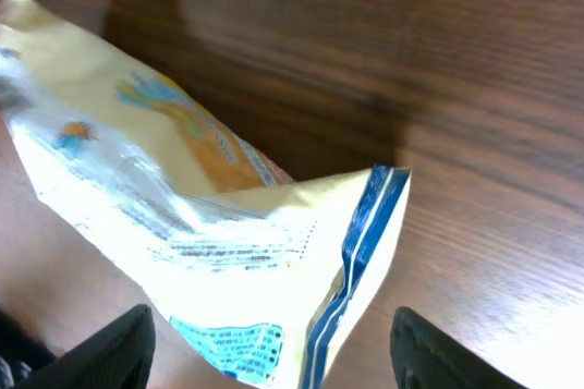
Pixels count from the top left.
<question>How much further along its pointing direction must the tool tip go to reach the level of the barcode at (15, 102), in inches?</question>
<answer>2.9 in</answer>
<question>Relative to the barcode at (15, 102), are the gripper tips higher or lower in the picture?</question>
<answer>lower</answer>
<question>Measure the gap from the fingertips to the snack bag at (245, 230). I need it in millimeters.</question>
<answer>35 mm</answer>
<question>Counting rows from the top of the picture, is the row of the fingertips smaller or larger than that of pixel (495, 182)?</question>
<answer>larger</answer>
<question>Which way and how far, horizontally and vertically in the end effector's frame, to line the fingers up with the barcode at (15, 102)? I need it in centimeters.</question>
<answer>10.4 cm left, 4.6 cm up</answer>
